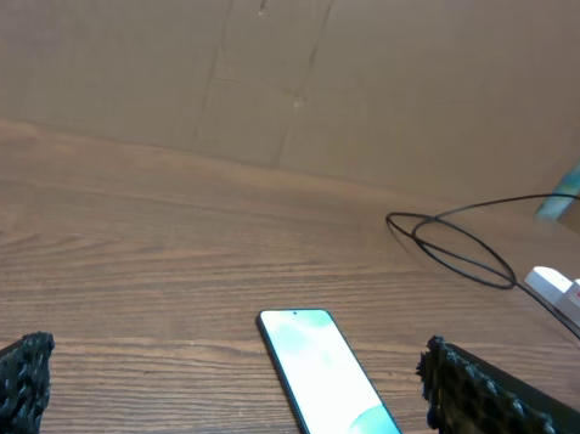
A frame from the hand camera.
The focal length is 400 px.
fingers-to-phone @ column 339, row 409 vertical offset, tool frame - 18.1 centimeters down
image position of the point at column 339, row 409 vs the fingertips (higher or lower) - lower
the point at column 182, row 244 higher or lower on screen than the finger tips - higher
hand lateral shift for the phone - 7.3 centimeters right
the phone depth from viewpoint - 29.0 centimeters
